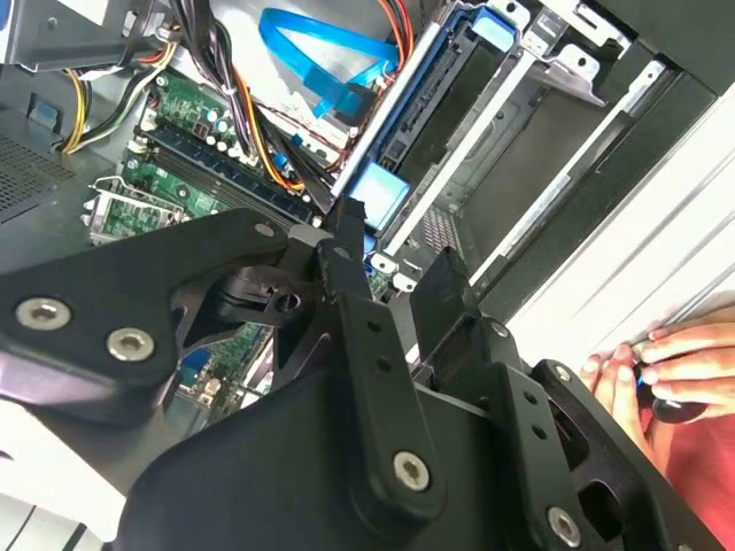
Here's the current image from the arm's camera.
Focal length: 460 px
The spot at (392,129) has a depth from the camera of 8.2 in.
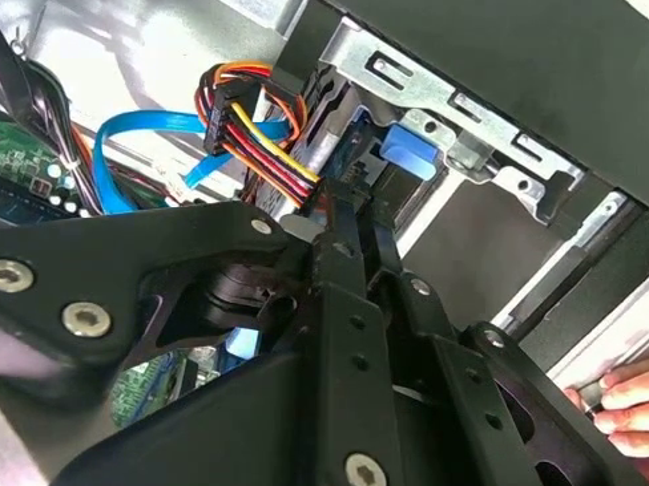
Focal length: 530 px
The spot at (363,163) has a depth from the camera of 6.5 in.
